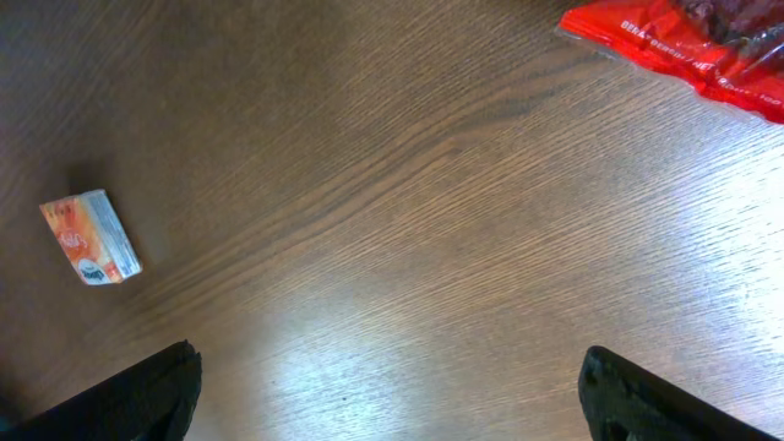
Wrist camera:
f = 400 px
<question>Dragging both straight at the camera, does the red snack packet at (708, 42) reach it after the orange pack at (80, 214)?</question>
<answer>no</answer>
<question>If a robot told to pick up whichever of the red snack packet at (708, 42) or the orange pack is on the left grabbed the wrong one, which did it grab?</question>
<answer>the red snack packet</answer>
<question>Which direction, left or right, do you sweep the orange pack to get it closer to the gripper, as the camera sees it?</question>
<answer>right</answer>
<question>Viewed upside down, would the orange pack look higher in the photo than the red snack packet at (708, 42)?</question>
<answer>yes</answer>
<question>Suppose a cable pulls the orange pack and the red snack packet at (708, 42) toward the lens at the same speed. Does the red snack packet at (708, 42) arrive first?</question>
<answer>yes</answer>
